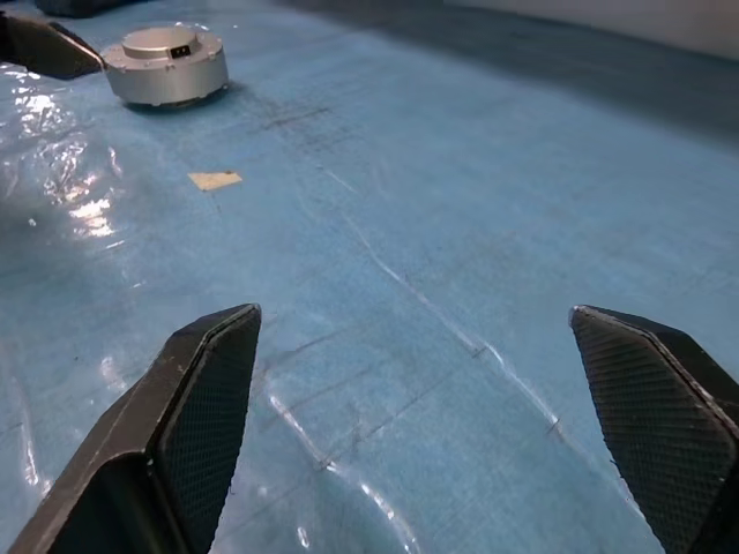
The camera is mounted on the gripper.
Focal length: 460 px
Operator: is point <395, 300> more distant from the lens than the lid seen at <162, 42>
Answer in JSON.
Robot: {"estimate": false}
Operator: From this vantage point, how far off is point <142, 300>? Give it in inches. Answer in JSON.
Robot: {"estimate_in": 7.9}
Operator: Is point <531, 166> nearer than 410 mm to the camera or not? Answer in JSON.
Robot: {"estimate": true}
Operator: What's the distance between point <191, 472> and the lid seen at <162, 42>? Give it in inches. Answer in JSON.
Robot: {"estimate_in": 14.1}
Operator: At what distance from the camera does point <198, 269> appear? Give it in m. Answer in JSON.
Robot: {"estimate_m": 0.213}
